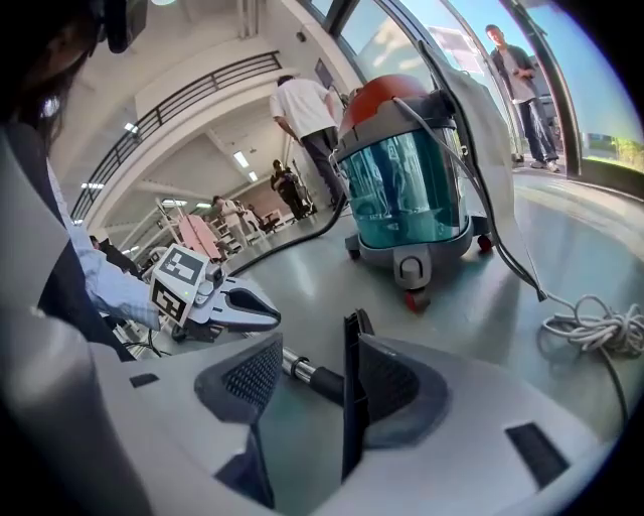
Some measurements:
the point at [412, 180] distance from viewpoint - 9.3 inches
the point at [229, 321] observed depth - 7.2 inches
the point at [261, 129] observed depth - 119.3 inches
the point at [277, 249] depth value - 47.8 inches
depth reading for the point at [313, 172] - 107.6 inches
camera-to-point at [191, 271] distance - 7.0 inches
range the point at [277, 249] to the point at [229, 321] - 42.3 inches
